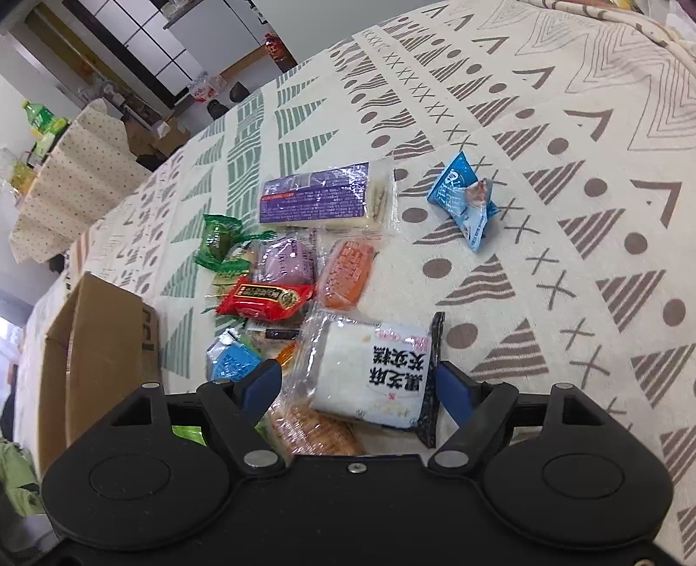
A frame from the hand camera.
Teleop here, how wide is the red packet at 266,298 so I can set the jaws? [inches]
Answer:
1.0in
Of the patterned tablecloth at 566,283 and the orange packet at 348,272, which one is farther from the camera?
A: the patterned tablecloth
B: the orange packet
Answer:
B: the orange packet
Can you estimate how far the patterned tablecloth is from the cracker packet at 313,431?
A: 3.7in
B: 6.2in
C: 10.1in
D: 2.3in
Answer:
B: 6.2in
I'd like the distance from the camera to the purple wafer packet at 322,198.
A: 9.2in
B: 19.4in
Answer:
A: 9.2in
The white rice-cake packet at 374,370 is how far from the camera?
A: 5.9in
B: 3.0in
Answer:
A: 5.9in
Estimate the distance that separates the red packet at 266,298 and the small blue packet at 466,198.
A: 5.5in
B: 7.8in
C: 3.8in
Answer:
A: 5.5in
